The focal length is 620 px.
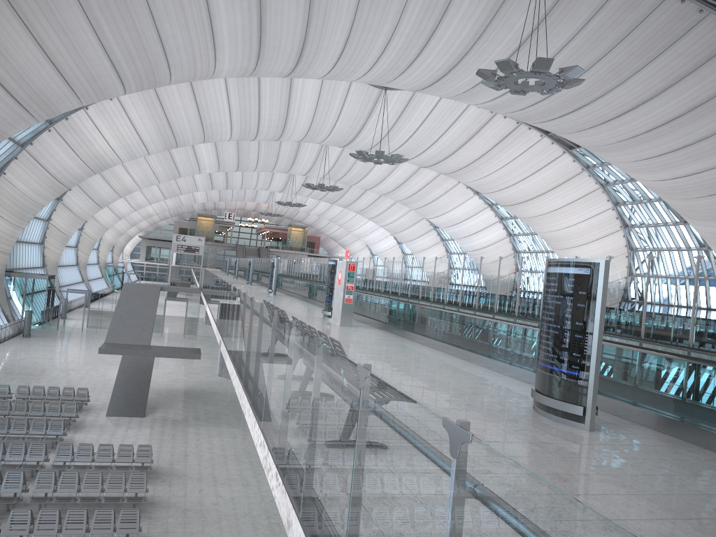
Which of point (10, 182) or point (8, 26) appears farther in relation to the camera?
point (10, 182)

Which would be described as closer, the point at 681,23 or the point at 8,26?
the point at 8,26

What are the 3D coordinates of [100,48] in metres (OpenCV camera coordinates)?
(-10.26, -8.76, 24.70)

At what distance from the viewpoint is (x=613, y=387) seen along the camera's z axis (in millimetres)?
8080

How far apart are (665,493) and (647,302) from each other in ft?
18.2

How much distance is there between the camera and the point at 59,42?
77.6ft

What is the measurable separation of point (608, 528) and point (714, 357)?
820 cm

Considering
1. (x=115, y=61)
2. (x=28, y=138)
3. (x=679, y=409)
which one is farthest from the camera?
(x=28, y=138)

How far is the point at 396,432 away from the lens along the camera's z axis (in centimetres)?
221

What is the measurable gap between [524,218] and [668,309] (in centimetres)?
4777

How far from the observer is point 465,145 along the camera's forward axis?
1874 inches

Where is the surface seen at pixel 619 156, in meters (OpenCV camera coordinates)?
(15.65, -6.71, 37.06)

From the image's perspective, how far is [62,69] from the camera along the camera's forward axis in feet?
81.9

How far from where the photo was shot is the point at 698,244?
44797 millimetres

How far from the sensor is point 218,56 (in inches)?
1099

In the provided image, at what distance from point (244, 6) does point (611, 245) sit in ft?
126

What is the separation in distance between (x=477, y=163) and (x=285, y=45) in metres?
25.4

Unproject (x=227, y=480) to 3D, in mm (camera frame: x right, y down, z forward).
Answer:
(-3857, 6277, 18342)

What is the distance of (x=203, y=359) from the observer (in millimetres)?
40415

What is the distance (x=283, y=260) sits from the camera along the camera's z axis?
47.2 m

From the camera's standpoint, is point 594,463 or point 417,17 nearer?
point 594,463

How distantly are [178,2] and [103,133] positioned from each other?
19.8m

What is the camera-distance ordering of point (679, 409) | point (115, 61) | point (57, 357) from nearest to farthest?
point (679, 409) < point (115, 61) < point (57, 357)
